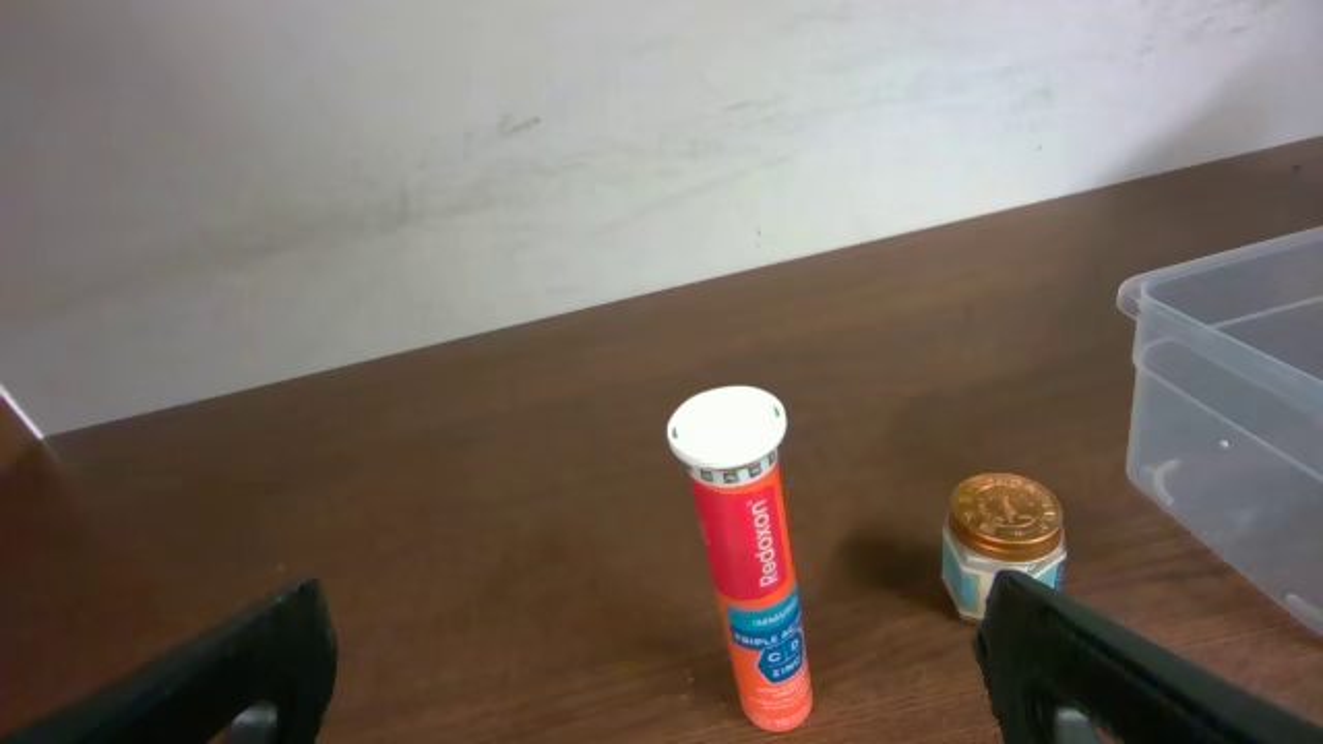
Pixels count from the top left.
Pushed sideways the short way to the frame's border, which border does the container at pixel (1224, 461) hit, left or right?
A: right
B: left
Answer: A
Rotating the image by a full turn, which half holds the container at pixel (1224, 461), right or left?
A: right
B: left
Answer: A
